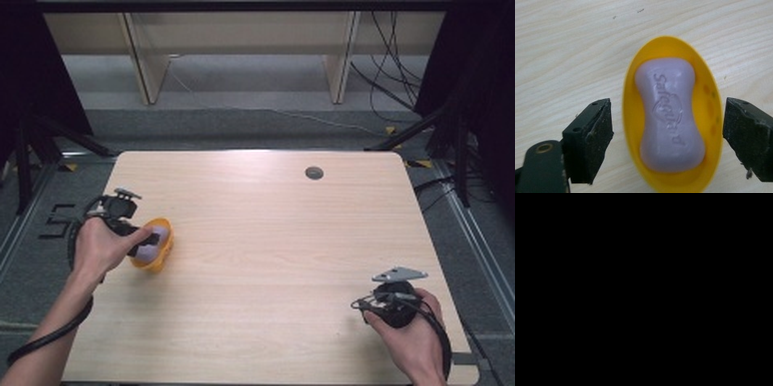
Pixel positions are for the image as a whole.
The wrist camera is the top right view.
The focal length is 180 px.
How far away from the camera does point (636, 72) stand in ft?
0.48

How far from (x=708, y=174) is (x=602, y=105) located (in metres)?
0.10

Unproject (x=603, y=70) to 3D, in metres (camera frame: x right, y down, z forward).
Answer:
(-0.045, -0.029, 0.200)

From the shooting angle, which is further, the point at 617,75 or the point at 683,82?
the point at 617,75

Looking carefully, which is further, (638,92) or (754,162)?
(638,92)

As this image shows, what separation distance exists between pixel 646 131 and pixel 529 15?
20.4 centimetres

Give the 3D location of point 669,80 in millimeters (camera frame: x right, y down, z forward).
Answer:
(20, -12, 136)

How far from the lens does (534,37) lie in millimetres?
211

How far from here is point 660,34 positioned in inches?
7.99

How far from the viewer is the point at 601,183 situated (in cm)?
17.6

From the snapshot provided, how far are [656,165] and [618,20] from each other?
0.550 feet

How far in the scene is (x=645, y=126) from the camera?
0.14 metres

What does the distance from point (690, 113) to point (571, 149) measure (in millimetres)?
92

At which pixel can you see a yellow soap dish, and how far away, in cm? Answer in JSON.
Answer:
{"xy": [671, 117], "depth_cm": 13.0}

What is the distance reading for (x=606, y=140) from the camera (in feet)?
0.30

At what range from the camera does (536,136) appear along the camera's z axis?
0.19 metres

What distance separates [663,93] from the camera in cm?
13.4

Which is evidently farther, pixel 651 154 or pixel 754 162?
pixel 651 154
